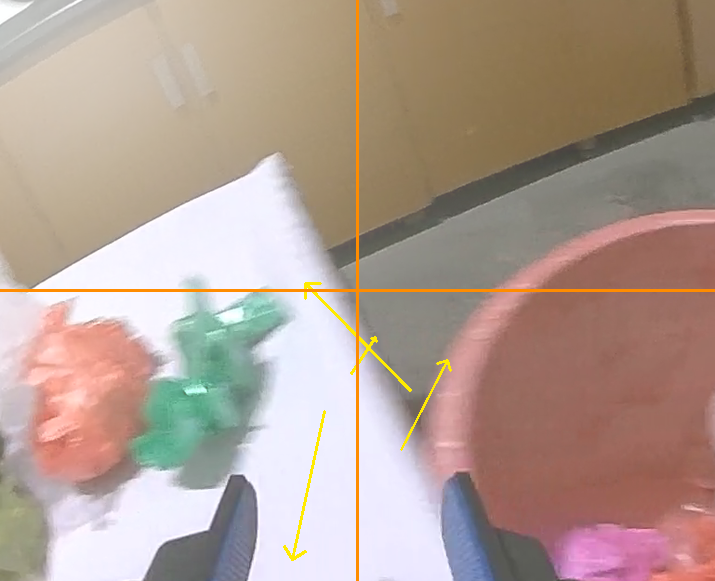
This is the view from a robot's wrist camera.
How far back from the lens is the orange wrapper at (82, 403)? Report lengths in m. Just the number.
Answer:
0.234
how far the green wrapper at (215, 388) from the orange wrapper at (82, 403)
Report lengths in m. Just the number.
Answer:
0.064
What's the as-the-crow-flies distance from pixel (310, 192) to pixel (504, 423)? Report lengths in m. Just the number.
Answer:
0.960
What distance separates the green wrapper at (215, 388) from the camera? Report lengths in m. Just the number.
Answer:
0.237
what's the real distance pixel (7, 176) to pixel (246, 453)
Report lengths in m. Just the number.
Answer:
1.004
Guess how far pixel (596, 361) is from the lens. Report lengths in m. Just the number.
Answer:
0.311
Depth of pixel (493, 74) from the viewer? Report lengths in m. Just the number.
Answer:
1.132
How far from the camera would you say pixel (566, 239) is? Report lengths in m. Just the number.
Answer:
1.114
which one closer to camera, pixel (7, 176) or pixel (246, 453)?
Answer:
pixel (246, 453)
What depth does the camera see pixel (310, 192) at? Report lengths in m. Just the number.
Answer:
1.167
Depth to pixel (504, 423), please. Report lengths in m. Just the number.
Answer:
0.259
